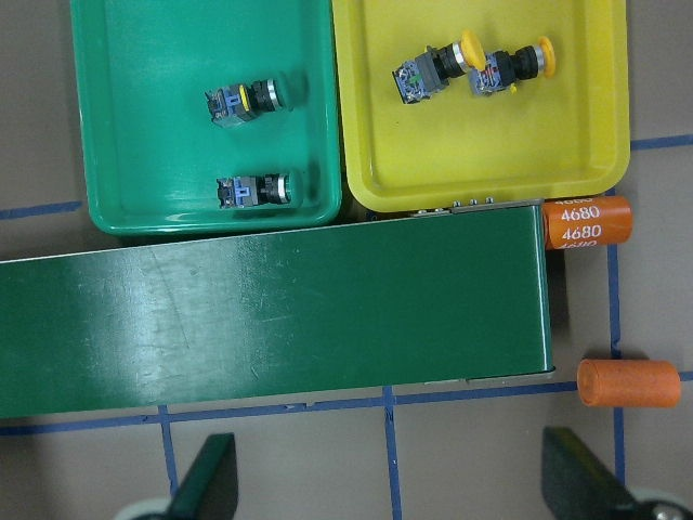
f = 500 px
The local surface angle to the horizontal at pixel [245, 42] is 1°.
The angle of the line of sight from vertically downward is 7°.
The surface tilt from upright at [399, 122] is 90°.
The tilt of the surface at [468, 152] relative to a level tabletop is 1°.
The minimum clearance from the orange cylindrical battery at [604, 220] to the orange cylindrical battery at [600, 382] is 12 cm.
